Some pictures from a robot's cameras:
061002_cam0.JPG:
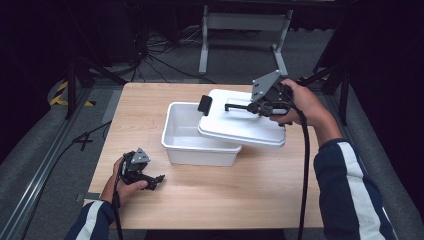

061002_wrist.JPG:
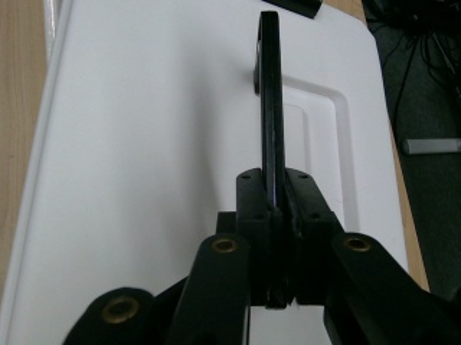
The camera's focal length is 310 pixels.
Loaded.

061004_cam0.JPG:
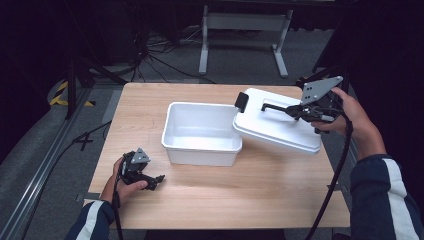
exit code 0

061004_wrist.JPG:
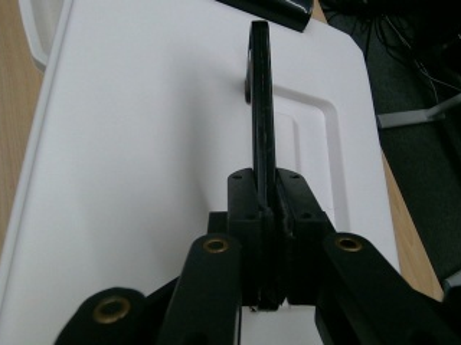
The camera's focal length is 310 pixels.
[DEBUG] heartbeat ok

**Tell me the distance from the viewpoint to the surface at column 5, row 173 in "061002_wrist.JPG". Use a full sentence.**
From where the picture was taken, the surface at column 5, row 173 in "061002_wrist.JPG" is about 10.8 inches away.

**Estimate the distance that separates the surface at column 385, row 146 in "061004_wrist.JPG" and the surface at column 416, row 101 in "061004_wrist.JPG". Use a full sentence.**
The Euclidean distance from the surface at column 385, row 146 in "061004_wrist.JPG" to the surface at column 416, row 101 in "061004_wrist.JPG" measures 15.2 inches.

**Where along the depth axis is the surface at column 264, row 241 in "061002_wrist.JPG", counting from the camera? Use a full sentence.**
The camera is separated from the surface at column 264, row 241 in "061002_wrist.JPG" by 3.1 inches.

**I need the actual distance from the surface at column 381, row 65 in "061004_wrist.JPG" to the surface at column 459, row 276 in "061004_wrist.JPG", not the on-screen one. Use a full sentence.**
In the real scene, the surface at column 381, row 65 in "061004_wrist.JPG" and the surface at column 459, row 276 in "061004_wrist.JPG" are separated by 39.5 inches, point to point.

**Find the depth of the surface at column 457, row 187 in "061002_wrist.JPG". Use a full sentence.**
The z-distance from the camera to the surface at column 457, row 187 in "061002_wrist.JPG" is 54.2 inches.

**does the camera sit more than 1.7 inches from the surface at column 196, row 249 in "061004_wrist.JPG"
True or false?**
true

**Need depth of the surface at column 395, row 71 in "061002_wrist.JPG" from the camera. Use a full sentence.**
As far as I can tell, the surface at column 395, row 71 in "061002_wrist.JPG" is 53.4 inches from the camera.

